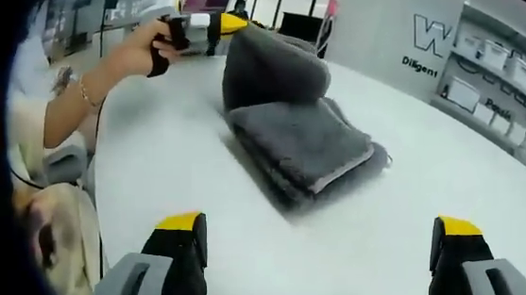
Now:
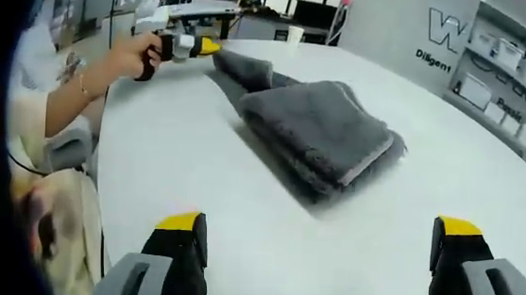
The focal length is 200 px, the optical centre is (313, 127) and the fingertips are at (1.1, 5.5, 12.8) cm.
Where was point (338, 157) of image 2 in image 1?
[311, 167]
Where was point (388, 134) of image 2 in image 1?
[369, 145]
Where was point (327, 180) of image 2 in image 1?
[298, 187]
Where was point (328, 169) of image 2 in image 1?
[298, 177]
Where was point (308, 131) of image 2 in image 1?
[287, 143]
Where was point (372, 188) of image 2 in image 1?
[350, 197]
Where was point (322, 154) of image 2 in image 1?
[294, 163]
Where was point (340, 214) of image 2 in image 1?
[315, 220]
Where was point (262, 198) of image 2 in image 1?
[244, 205]
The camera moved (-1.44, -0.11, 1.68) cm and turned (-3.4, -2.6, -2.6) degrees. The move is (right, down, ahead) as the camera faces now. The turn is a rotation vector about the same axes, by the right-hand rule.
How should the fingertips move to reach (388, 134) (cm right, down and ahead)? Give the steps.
In image 1: (369, 145)
Lens distortion: too large to triangulate
Depth ≈ 23.5 cm
Right of the camera ≈ 9.3 cm
Down from the camera ≈ 0.8 cm
Offset = (right, down, depth) − fingertips = (9.3, 0.8, 23.5) − (1.1, 5.5, 12.8) = (8.2, -4.7, 10.7) cm
Is that point where the fingertips would close? no
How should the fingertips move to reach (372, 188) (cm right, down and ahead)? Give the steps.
In image 1: (350, 197)
Lens distortion: too large to triangulate
Depth ≈ 22.4 cm
Right of the camera ≈ 7.1 cm
Down from the camera ≈ 7.2 cm
Offset = (right, down, depth) − fingertips = (7.1, 7.2, 22.4) − (1.1, 5.5, 12.8) = (6.0, 1.7, 9.6) cm
Is that point where the fingertips would close? no
